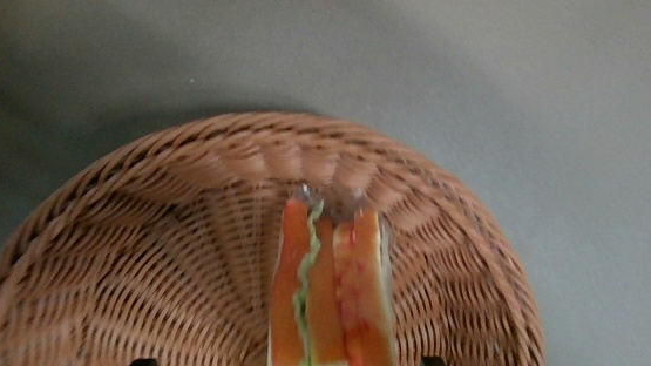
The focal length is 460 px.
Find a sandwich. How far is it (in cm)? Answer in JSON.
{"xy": [330, 332], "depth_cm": 19.4}
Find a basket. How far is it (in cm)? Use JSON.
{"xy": [150, 284], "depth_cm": 24.8}
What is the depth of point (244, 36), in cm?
25.8
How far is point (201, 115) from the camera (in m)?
0.257
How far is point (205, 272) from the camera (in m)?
0.250
